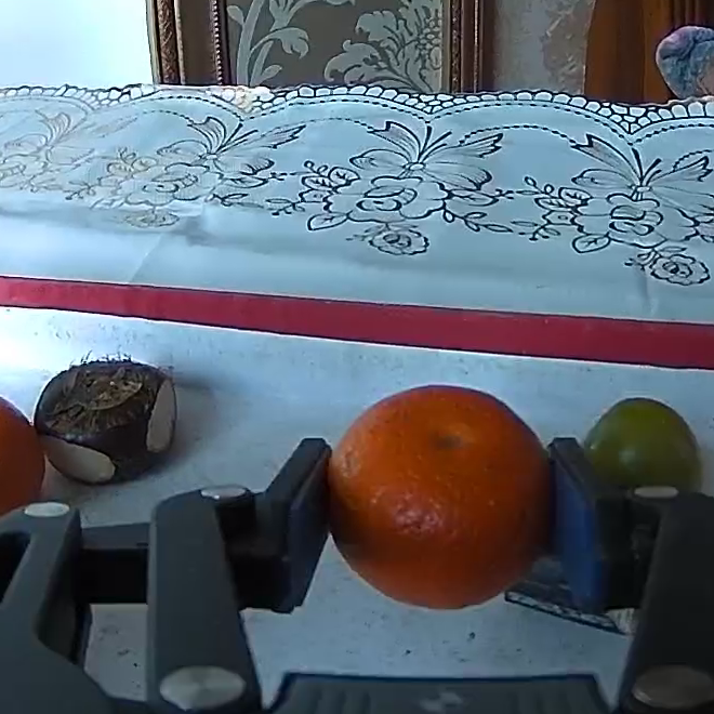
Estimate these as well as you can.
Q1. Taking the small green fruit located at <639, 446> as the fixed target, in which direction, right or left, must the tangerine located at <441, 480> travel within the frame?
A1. right

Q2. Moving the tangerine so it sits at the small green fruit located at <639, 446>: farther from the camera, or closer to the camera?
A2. farther

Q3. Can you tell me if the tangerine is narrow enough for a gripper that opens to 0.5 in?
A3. no

